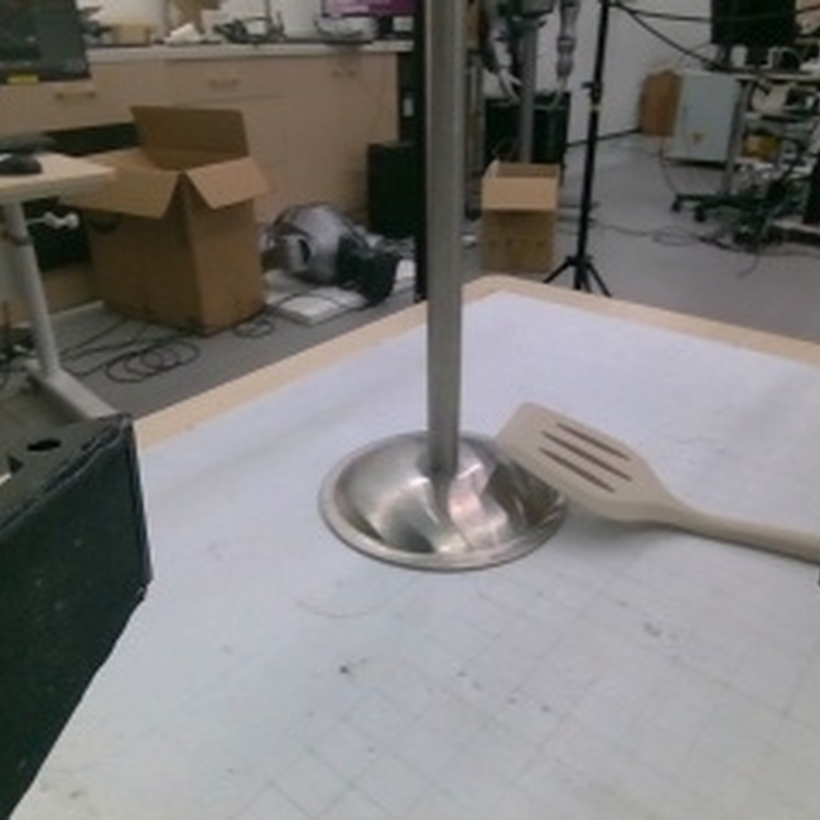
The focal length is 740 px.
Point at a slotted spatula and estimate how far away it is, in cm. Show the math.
Pixel: (572, 456)
Edges: (502, 427), (758, 549)
Span in the image = sqrt((758 - 502)^2 + (549 - 427)^2) = 284 px
Real span: about 17.1 cm
Depth = focal length * real span / span in the image = 740 * 17.1 / 284 = 44.6 cm
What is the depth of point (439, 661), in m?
0.35
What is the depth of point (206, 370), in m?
2.18
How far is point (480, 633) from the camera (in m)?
0.37
